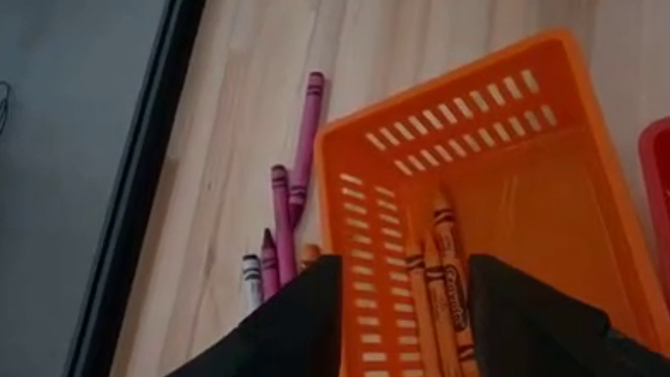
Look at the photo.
left/right shift for the brown crayon at (442,211) (inches; count left as positive): -1.0
the brown crayon at (442,211) forward distance from tips along the gripper's pointing direction (inches): 5.5
the orange tray at (492,134) forward separation from the gripper tips along the gripper's pointing direction (inches): 5.4
